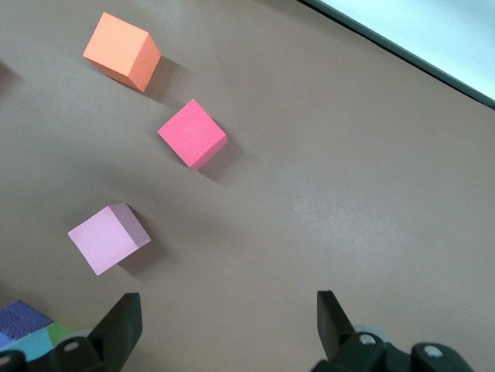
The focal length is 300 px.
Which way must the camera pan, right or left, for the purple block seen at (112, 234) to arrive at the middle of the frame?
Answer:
left
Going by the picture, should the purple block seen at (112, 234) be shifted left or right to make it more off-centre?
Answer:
left
